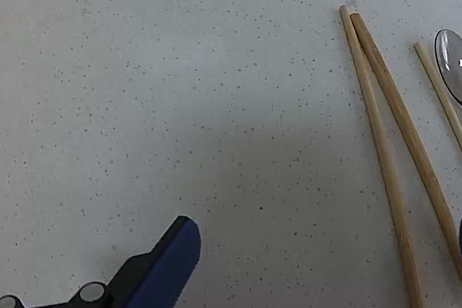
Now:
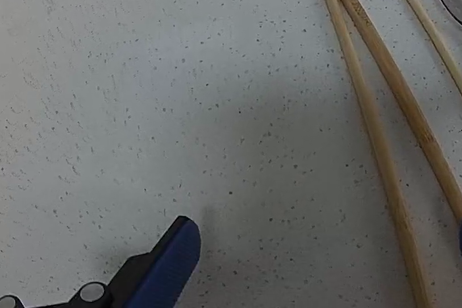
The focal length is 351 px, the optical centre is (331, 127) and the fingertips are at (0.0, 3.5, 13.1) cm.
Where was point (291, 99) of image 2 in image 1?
[317, 130]
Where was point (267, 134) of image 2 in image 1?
[295, 159]
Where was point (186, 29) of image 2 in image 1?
[224, 55]
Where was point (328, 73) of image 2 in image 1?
[350, 111]
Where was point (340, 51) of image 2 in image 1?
[360, 93]
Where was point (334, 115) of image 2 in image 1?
[353, 148]
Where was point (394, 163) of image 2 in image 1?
[401, 192]
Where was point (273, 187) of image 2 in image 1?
[298, 206]
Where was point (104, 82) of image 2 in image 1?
[142, 93]
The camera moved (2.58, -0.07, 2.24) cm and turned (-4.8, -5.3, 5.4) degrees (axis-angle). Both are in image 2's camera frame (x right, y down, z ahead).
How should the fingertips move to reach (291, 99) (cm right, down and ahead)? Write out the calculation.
In image 1: (317, 130)
Lens distortion: small
Corrected for the turn = (317, 130) rotated by (4.8, 5.3, -5.4) degrees = (348, 100)
Shift in x = 348 - 291 = 57 px
Pixels from centre = 348 - 331 = 17 px
Depth = (focal length * move right - pixels from centre * move ahead) / shift = (351 * 2.58 - 17 * 2.24) / 57 = (905.58 - 38.08) / 57 = 867.5 / 57 = 15.2 cm
Right of the camera = (x - centre x) * depth / focal length = (291 - 331) * 15.2 / 351 = -1.7 cm
Down from the camera = (y - centre y) * depth / focal length = (99 - 127) * 15.2 / 351 = -1.2 cm
Offset = (right, down, depth) - fingertips = (-1.7, -1.2, 15.2) - (0.0, 3.5, 13.1) = (-1.7, -4.7, 2.1) cm
Between the fingers? no
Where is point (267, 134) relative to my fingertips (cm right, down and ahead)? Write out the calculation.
In image 1: (295, 159)
Lens distortion: small
Corrected for the turn = (295, 159) rotated by (4.8, 5.3, -5.4) degrees = (329, 131)
Shift in x = 329 - 267 = 62 px
Pixels from centre = 329 - 331 = -2 px
Depth = (focal length * move right - pixels from centre * move ahead) / shift = (351 * 2.58 - (-2) * 2.24) / 62 = (905.58 - (-4.48)) / 62 = 910.06 / 62 = 14.7 cm
Right of the camera = (x - centre x) * depth / focal length = (267 - 331) * 14.7 / 351 = -2.7 cm
Down from the camera = (y - centre y) * depth / focal length = (134 - 127) * 14.7 / 351 = 0.3 cm
Offset = (right, down, depth) - fingertips = (-2.7, 0.3, 14.7) - (0.0, 3.5, 13.1) = (-2.7, -3.2, 1.6) cm
Between the fingers? no
